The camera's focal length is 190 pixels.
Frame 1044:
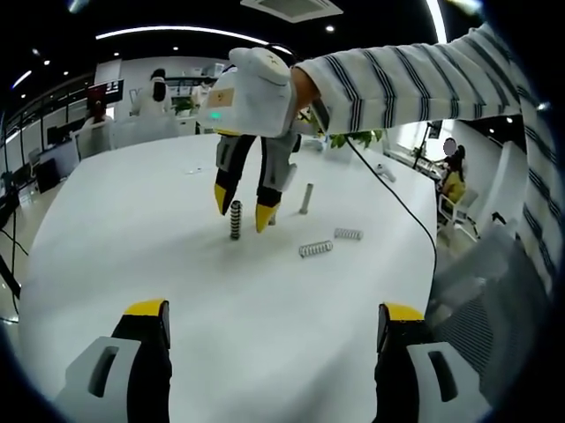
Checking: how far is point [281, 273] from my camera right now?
22.6 centimetres from the camera.
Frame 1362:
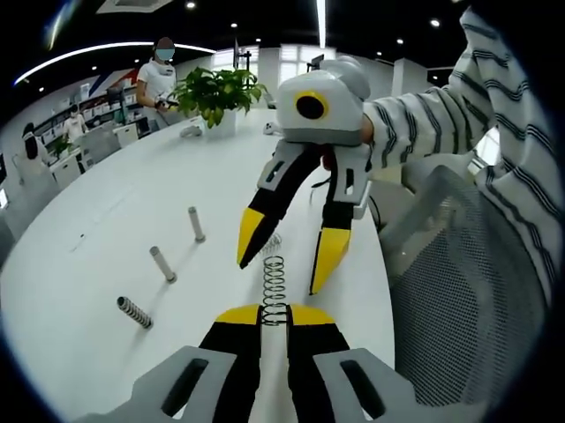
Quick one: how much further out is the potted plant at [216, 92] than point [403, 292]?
Just about 33.4 centimetres.
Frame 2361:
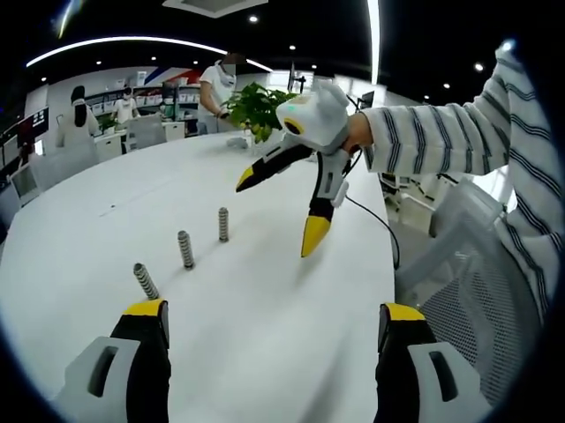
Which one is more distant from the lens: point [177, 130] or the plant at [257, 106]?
Probably point [177, 130].
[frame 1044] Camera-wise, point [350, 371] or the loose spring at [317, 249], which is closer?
Pretty sure it's point [350, 371].
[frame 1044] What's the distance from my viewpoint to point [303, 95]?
Point [303, 95] sits about 16.3 centimetres away.
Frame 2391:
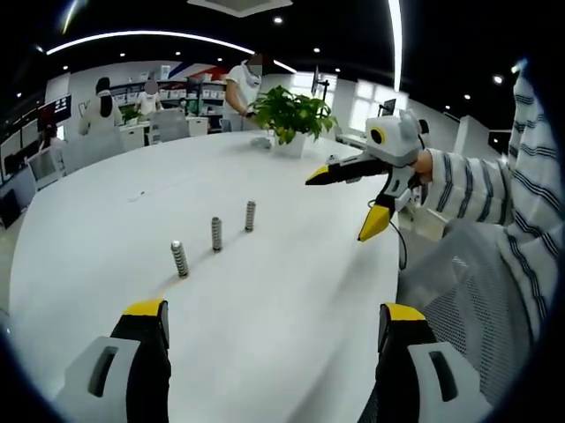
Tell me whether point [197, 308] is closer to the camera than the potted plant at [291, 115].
Yes
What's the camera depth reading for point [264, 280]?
24.8 centimetres from the camera.
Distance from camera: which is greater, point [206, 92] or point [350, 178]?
Point [206, 92] is more distant.
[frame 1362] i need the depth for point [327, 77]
Estimated at 10.9 centimetres.
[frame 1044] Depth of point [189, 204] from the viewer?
Close to 32.2 centimetres.
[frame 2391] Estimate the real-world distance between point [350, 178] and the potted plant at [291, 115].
Roughly 55.0 centimetres.
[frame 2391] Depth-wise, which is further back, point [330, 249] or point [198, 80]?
Point [198, 80] is the more distant one.
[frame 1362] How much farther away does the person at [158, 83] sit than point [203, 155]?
It's 34.7 centimetres farther away.
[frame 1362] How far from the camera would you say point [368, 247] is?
Around 27.1 centimetres.
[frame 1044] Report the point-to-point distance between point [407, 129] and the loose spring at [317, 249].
The distance is about 567.7 centimetres.
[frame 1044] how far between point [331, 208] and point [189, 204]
I get 29.2 centimetres.
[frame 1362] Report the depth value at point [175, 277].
I'd estimate 21.2 centimetres.
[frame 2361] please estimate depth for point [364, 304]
I'd say 21.6 centimetres.
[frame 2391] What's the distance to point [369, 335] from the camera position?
Looks like 18.7 centimetres.
